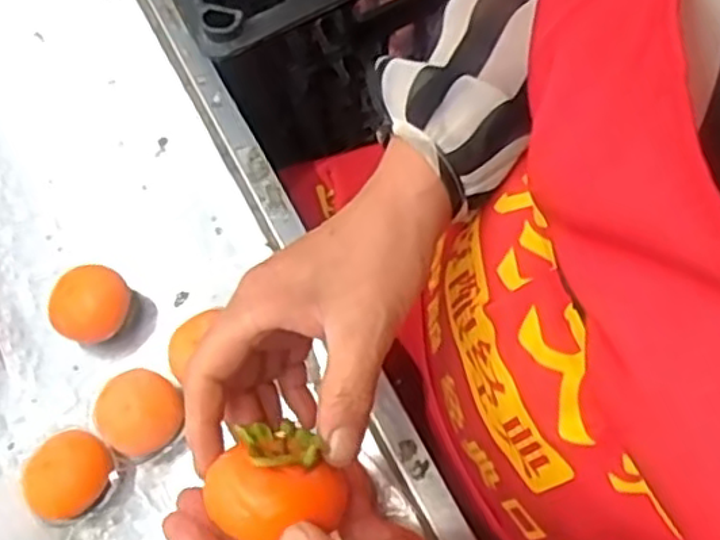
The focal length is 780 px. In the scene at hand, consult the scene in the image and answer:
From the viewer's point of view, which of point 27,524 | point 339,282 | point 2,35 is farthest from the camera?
point 2,35

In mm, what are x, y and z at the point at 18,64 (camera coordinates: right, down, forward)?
(-255, -154, 587)

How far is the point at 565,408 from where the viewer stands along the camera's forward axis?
0.310 m

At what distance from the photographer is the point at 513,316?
1.075 ft

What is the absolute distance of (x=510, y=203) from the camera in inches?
13.35

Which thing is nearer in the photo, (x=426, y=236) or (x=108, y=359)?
(x=426, y=236)

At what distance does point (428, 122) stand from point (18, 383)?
12.94 inches

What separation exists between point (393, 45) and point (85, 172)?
10.62 inches

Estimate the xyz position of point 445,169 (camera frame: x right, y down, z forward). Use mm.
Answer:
(37, -43, 332)

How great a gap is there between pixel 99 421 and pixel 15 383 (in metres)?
0.089

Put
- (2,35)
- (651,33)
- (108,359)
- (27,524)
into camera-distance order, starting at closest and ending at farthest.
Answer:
(651,33), (27,524), (108,359), (2,35)

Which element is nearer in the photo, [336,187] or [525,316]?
[525,316]

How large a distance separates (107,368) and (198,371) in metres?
0.206

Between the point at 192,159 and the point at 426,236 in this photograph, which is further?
the point at 192,159

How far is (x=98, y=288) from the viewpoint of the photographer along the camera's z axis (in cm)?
47.7

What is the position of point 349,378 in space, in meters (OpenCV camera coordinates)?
(-0.004, 0.043, 0.313)

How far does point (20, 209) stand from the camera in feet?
1.775

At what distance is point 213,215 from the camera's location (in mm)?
526

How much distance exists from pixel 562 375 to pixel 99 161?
37.4 centimetres

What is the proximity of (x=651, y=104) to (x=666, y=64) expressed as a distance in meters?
0.010

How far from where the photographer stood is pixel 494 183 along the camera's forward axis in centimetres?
34.2

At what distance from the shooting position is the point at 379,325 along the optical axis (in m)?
0.314

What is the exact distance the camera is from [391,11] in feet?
1.933
